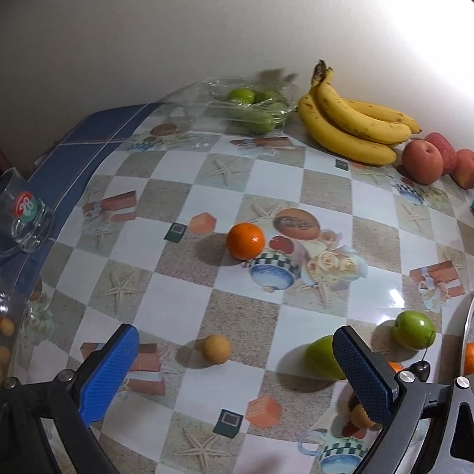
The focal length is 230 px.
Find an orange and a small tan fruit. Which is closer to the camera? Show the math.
Orange: pixel (246, 241), depth: about 20.8 cm
Small tan fruit: pixel (216, 349), depth: about 17.4 cm
Comparison: 17.4 < 20.8
Closer: small tan fruit
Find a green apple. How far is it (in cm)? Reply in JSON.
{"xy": [413, 329], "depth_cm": 15.4}
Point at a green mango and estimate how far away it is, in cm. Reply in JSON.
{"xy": [323, 358], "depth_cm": 15.7}
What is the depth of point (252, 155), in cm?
29.8
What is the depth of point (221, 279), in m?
0.224
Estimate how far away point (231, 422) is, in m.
0.161
